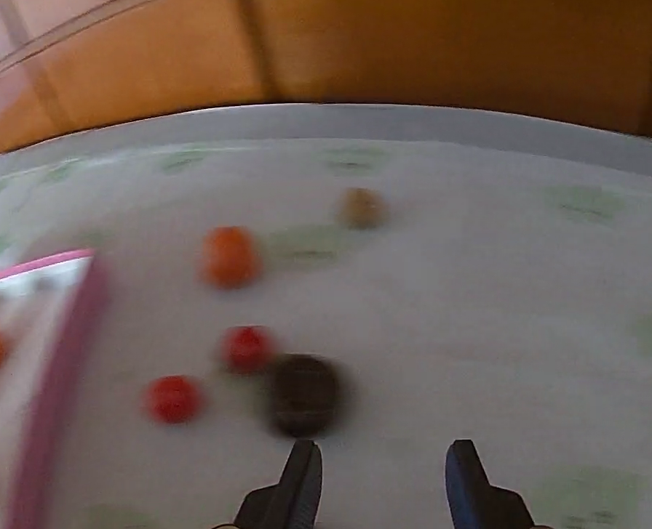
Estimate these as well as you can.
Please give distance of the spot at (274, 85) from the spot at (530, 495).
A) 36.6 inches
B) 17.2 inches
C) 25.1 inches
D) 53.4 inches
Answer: B) 17.2 inches
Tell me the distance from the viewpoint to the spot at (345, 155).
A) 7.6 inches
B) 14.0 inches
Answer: B) 14.0 inches
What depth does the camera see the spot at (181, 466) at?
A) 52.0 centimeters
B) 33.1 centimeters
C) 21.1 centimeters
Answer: C) 21.1 centimeters
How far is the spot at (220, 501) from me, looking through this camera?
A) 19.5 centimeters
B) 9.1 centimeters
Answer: A) 19.5 centimeters
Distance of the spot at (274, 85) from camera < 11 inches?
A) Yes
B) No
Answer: B) No
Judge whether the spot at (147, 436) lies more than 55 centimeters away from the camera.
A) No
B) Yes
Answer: A) No
